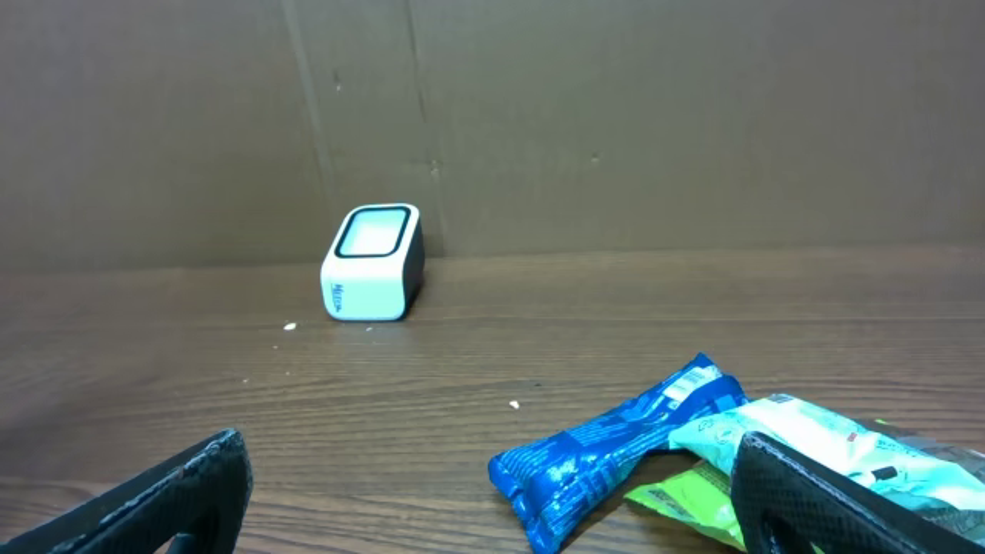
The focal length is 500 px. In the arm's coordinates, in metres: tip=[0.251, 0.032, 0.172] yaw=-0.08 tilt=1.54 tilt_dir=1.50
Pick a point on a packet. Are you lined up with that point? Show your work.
Packet: pixel (556, 476)
Spot straight below the gripper: below the image
Error right in the image ≈ 0.022 m
Error up in the image ≈ 0.131 m
Image right, in the arm's axes = (cos(yaw), sin(yaw)) = (cos(-0.08), sin(-0.08)) = (0.997, -0.080)
Image up, in the arm's axes = (-sin(yaw), cos(yaw)) = (0.080, 0.997)
Move = error right × image right + error up × image up = 0.022 × (0.997, -0.080) + 0.131 × (0.080, 0.997) = (0.032, 0.129) m
Target = tip + move = (0.251, 0.032) + (0.032, 0.129) = (0.283, 0.161) m
Distance to move = √(0.032² + 0.129²) = 0.133 m
Lined up (within 0.02 m)? 0.133 ≥ 0.02, so no
